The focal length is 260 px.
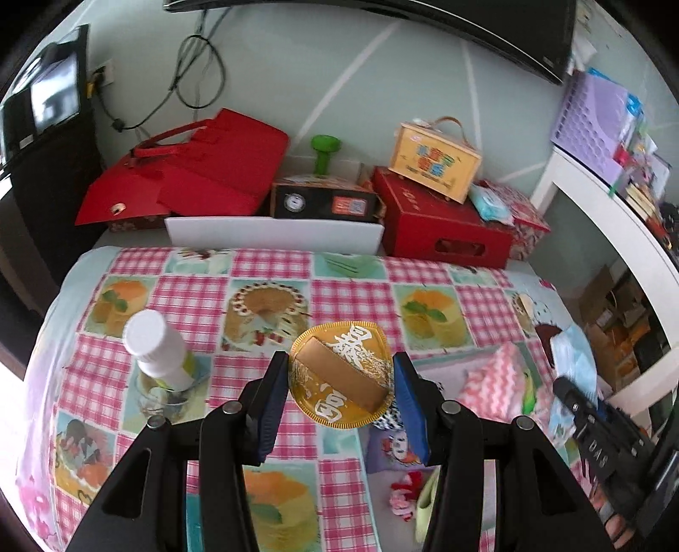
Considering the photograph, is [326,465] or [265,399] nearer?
[265,399]

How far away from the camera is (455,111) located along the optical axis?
0.527 metres

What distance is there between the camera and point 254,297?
35.2 centimetres

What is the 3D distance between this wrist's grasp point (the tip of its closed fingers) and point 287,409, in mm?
174

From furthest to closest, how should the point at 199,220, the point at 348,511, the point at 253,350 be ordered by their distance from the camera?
1. the point at 199,220
2. the point at 253,350
3. the point at 348,511

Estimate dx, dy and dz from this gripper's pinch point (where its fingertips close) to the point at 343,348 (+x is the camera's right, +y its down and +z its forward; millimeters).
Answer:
(2, -9, -15)

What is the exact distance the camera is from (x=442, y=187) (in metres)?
0.549

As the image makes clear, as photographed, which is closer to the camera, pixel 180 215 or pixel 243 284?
pixel 243 284

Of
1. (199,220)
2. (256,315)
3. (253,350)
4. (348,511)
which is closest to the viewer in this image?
(348,511)

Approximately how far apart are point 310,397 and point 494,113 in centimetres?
82.2

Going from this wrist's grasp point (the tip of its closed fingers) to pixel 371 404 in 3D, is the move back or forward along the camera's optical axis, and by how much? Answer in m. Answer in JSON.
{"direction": "back", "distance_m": 0.021}

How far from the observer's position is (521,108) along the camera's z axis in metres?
0.477

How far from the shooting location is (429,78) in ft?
1.515

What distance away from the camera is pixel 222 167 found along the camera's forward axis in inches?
15.13

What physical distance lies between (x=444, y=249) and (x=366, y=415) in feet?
1.645

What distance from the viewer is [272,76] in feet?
1.482

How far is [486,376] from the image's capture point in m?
0.276

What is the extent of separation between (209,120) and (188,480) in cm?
65.0

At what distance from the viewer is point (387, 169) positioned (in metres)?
0.629

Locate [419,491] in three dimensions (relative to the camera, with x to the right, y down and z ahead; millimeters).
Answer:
(83, 201, 198)

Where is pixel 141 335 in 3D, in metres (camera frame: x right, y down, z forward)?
(-0.179, 0.040, 0.185)

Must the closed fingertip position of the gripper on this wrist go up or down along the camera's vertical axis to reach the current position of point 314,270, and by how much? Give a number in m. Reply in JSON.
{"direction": "up", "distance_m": 0.067}

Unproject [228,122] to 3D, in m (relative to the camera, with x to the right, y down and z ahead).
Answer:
(-0.250, -0.385, 0.464)

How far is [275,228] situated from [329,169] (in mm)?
322

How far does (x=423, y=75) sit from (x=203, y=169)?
560 millimetres

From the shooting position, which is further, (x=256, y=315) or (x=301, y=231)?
(x=301, y=231)

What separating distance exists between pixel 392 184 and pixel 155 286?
536 millimetres
